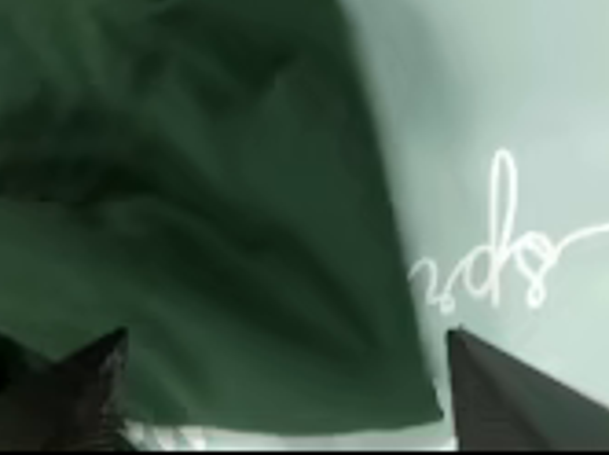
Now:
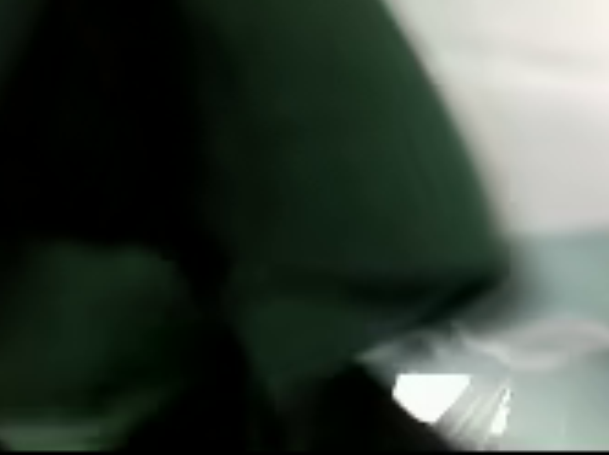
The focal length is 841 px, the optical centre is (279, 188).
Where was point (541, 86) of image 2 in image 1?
out of view
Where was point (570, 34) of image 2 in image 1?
out of view
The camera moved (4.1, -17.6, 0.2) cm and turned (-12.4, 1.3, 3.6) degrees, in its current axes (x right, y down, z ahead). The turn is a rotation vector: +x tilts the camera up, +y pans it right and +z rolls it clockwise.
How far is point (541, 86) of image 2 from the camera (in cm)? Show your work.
Same point in image 1: out of view, so can't triangulate
Depth by eye ≈ 12.7 cm
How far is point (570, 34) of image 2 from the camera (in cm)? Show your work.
Same point in image 1: out of view, so can't triangulate
Depth by eye ≈ 12.1 cm
